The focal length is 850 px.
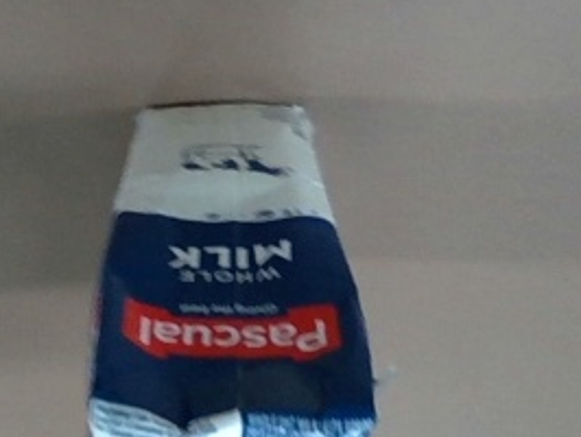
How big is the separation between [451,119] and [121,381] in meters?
0.224

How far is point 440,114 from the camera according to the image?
370mm

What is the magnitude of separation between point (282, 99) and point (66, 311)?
6.05 inches

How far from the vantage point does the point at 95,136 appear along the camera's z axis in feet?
1.205

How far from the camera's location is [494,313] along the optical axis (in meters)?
0.427

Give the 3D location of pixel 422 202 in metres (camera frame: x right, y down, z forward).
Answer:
(0.060, -0.008, 0.393)

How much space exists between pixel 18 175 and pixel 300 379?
0.224m

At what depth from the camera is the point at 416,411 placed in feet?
1.502

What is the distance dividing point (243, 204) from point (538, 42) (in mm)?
159

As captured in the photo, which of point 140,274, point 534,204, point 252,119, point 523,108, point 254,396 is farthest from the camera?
point 534,204

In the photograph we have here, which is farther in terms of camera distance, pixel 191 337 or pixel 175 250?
pixel 175 250

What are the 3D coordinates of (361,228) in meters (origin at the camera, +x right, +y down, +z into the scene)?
(0.032, 0.004, 0.398)

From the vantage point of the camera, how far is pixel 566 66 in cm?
36.2

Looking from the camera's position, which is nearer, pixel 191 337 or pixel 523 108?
pixel 191 337

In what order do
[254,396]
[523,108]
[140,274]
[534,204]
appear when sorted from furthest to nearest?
[534,204]
[523,108]
[140,274]
[254,396]

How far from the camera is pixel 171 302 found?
22.4 cm

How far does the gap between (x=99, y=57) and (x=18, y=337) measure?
0.516 ft

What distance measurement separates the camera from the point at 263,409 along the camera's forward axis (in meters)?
0.189

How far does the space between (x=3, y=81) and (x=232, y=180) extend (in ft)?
0.423

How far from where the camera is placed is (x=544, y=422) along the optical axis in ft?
1.527

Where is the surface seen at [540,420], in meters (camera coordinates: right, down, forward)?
(0.131, 0.106, 0.465)

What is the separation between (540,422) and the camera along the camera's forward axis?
0.465m

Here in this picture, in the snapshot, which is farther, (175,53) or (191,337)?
(175,53)
